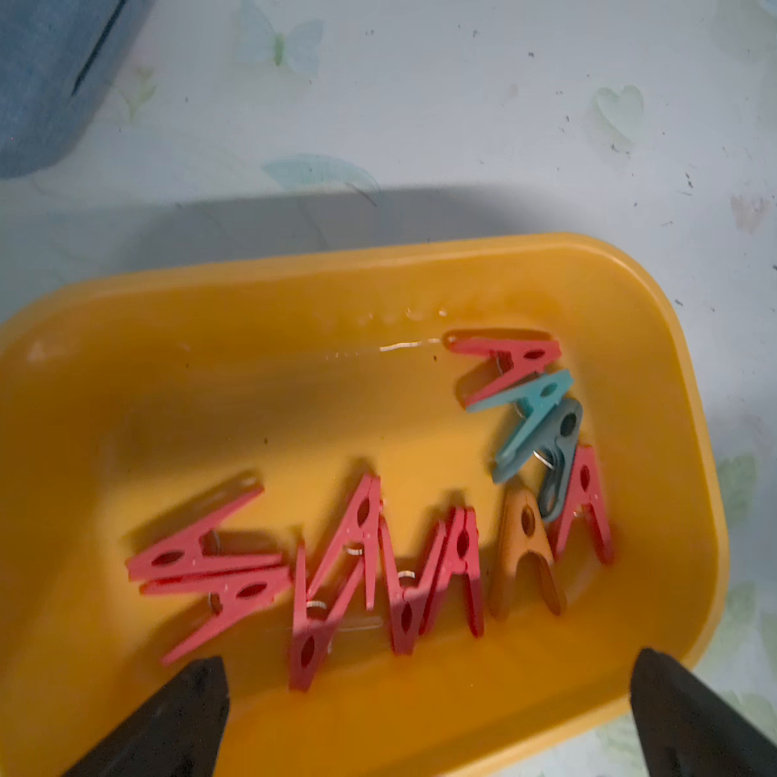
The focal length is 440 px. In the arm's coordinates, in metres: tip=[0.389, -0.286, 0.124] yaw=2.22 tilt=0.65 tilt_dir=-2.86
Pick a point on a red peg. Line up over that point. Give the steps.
Red peg: pixel (176, 557)
Where the gripper would land: (370, 566)
Gap right in the picture ≈ -0.077 m
Gap up in the picture ≈ 0.007 m
Picture right, in the arm's axes = (cos(yaw), sin(yaw)) = (cos(2.22), sin(2.22)) = (-0.605, 0.797)
Picture up, in the arm's axes = (-sin(yaw), cos(yaw)) = (-0.797, -0.605)
Move = gap right × picture right + gap up × picture up = -0.077 × (-0.605, 0.797) + 0.007 × (-0.797, -0.605) = (0.041, -0.066) m
Target = tip + move = (0.389, -0.286) + (0.041, -0.066) = (0.430, -0.352) m
Length of the move = √(0.041² + (-0.066)²) = 0.078 m
Lined up already (within 0.02 m)? 0.078 ≥ 0.02, so no
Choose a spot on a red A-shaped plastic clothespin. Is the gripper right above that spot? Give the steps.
Red A-shaped plastic clothespin: pixel (586, 478)
Where the gripper would land: (370, 566)
Gap right in the picture ≈ 0.109 m
Gap up in the picture ≈ 0.035 m
Picture right, in the arm's axes = (cos(yaw), sin(yaw)) = (cos(2.22), sin(2.22)) = (-0.605, 0.797)
Picture up, in the arm's axes = (-sin(yaw), cos(yaw)) = (-0.797, -0.605)
Move = gap right × picture right + gap up × picture up = 0.109 × (-0.605, 0.797) + 0.035 × (-0.797, -0.605) = (-0.094, 0.066) m
Target = tip + move = (0.389, -0.286) + (-0.094, 0.066) = (0.295, -0.220) m
Length of the move = √((-0.094)² + 0.066²) = 0.115 m
Lined up (within 0.02 m)? 0.115 ≥ 0.02, so no
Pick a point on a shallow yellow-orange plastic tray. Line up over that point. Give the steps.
Shallow yellow-orange plastic tray: pixel (154, 386)
Where the gripper would land: (370, 566)
Gap right in the picture ≈ -0.090 m
Gap up in the picture ≈ 0.072 m
Picture right, in the arm's axes = (cos(yaw), sin(yaw)) = (cos(2.22), sin(2.22)) = (-0.605, 0.797)
Picture up, in the arm's axes = (-sin(yaw), cos(yaw)) = (-0.797, -0.605)
Move = gap right × picture right + gap up × picture up = -0.090 × (-0.605, 0.797) + 0.072 × (-0.797, -0.605) = (-0.003, -0.115) m
Target = tip + move = (0.389, -0.286) + (-0.003, -0.115) = (0.386, -0.401) m
Length of the move = √((-0.003)² + (-0.115)²) = 0.115 m
Lined up already (within 0.02 m)? 0.115 ≥ 0.02, so no
